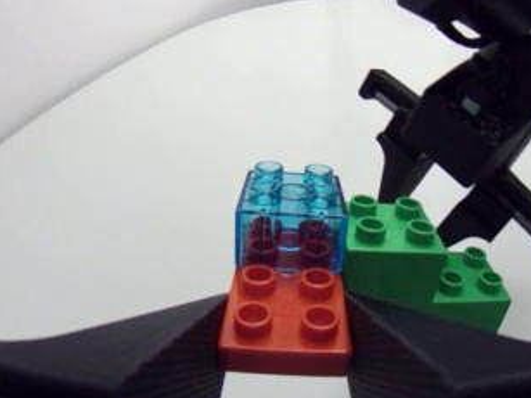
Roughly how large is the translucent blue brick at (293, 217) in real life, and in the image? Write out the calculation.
Actual size ≈ 3.1 cm
Endpoints: (235, 214), (346, 221)
Apparent size = √((346 - 235)² + (221 - 214)²) = 111 px
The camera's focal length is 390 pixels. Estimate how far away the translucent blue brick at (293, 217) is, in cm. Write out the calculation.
Depth = focal length · actual size / apparent size = 390 · 3.1 / 111 = 10.9 cm
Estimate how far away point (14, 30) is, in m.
0.502
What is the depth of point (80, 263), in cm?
32.7
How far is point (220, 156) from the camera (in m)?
0.429
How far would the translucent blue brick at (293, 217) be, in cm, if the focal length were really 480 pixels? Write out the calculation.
Depth = focal length · actual size / apparent size = 480 · 3.1 / 111 = 13.4 cm
